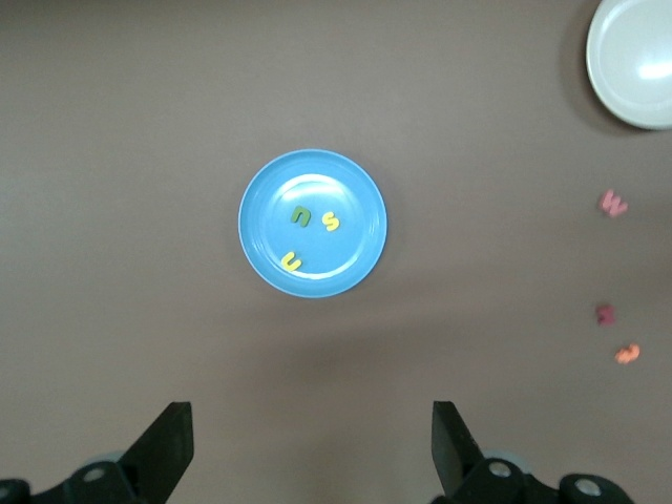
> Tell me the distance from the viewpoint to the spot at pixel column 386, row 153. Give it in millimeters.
about 550 mm
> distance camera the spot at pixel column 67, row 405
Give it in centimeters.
about 60.2 cm
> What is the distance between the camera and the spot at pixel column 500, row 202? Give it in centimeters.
about 55.8 cm
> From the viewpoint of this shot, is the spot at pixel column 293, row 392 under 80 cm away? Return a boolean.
true
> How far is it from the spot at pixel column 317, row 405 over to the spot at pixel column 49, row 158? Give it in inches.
about 20.2 in
